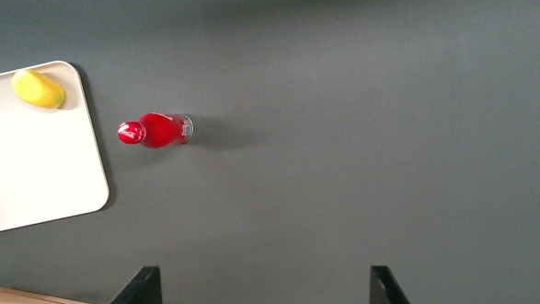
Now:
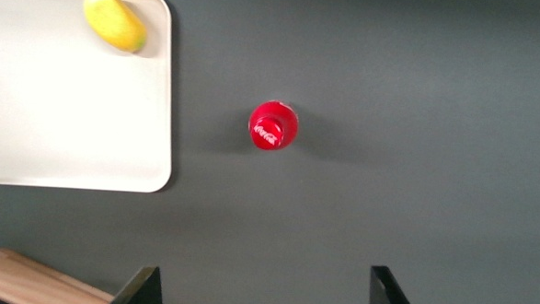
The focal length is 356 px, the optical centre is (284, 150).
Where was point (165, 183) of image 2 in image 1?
[106, 200]
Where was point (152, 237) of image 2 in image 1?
[109, 247]
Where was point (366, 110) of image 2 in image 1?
[242, 103]
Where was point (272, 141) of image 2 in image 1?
[133, 137]
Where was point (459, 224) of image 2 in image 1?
[344, 173]
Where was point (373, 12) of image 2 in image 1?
[225, 30]
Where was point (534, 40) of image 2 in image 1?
[353, 16]
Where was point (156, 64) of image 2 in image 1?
[78, 111]
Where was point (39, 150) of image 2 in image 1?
[7, 201]
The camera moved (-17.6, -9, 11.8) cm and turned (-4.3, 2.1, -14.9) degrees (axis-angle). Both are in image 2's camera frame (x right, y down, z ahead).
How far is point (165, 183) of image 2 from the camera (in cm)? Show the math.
Match in image 1: (106, 200)
Lens distortion: small
With the camera's turn undone = (106, 200) rotated by (4.3, -2.1, 14.9) degrees = (86, 124)
Parallax in x = 86 - 165 = -79 px
Pixels from centre = 86 - 284 = -198 px
Depth = (focal length · move right - pixels from centre · move ahead) / parallax = (356 · (-17.6) - (-198) · 11.8) / (-79) = (-6265.6 - (-2336.4)) / (-79) = -3929.2 / (-79) = 49.7 cm
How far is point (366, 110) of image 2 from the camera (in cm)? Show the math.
Match in image 1: (242, 103)
Lens distortion: small
With the camera's turn undone = (242, 103) rotated by (4.3, -2.1, 14.9) degrees = (245, 64)
Parallax in x = 245 - 366 = -121 px
Pixels from centre = 245 - 284 = -39 px
Depth = (focal length · move right - pixels from centre · move ahead) / parallax = (356 · (-17.6) - (-39) · 11.8) / (-121) = (-6265.6 - (-460.2)) / (-121) = -5805.4 / (-121) = 48.0 cm
